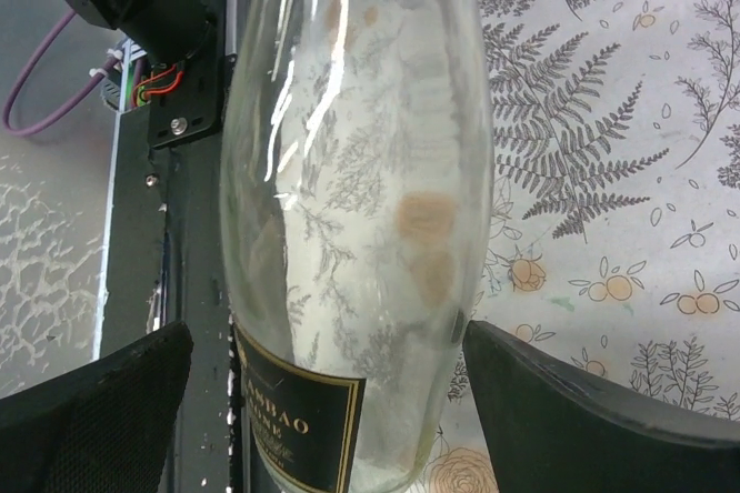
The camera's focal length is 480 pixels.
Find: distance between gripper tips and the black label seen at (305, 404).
It's 24 mm.
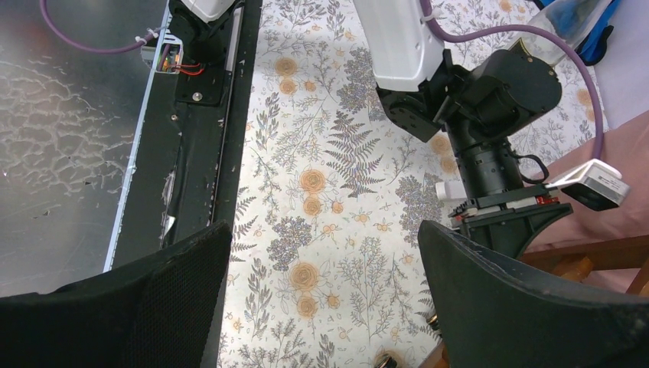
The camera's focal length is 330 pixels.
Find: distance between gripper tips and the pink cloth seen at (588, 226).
It's 411 mm.
